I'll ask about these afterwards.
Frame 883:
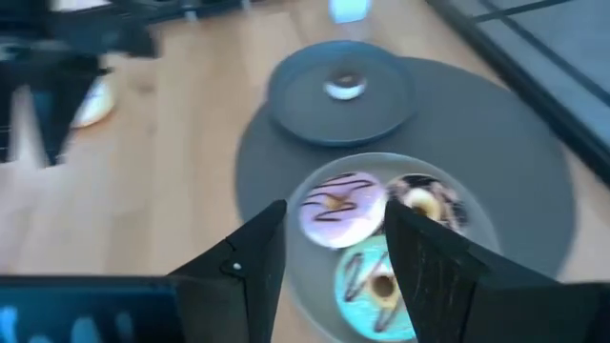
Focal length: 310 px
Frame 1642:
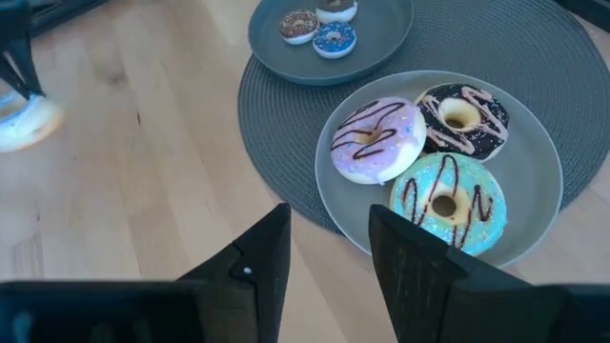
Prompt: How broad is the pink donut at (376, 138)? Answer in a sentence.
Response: A grasp on the pink donut at (376, 138) requires a jaw opening of about 8.2 cm.

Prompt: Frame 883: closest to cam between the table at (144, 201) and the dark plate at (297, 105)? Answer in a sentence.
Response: Of the table at (144, 201) and the dark plate at (297, 105), the camera is closer to the table.

